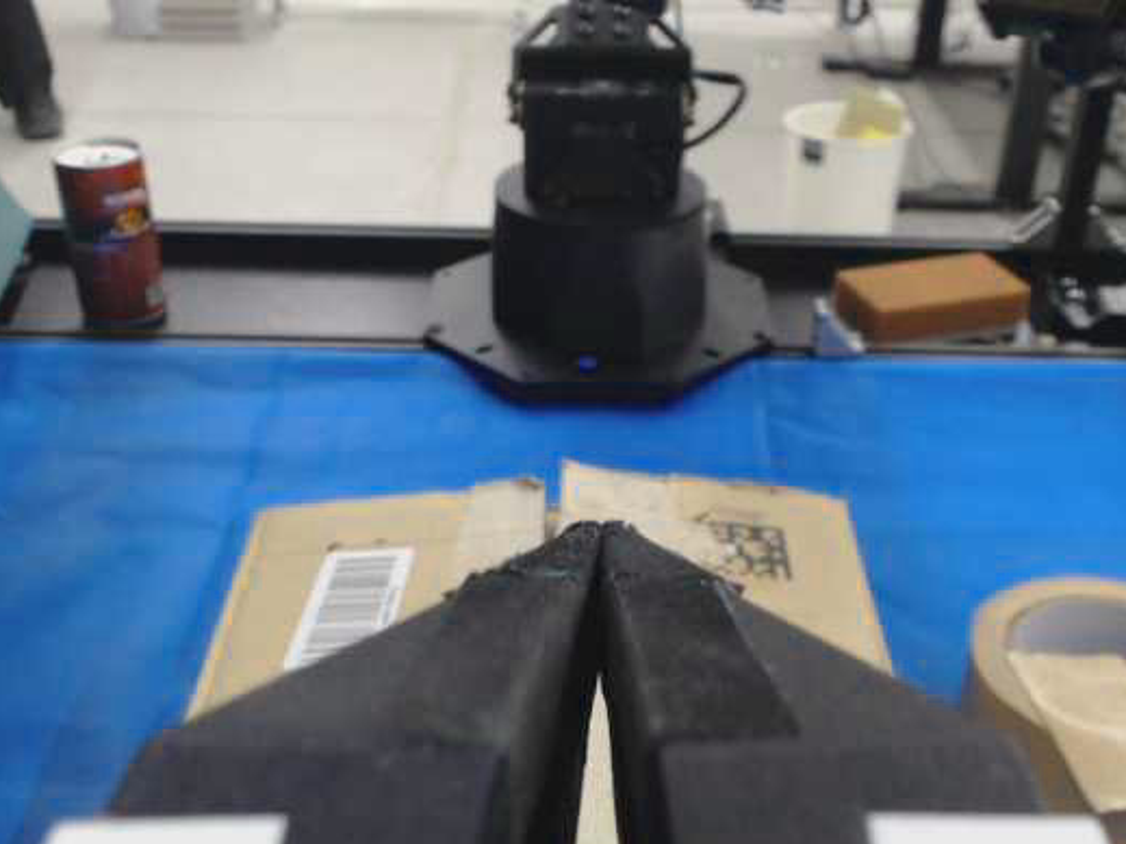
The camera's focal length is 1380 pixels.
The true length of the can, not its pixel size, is 11.8 centimeters.
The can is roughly 5.4 centimeters across.
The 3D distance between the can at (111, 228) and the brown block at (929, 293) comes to 50.6 centimeters.
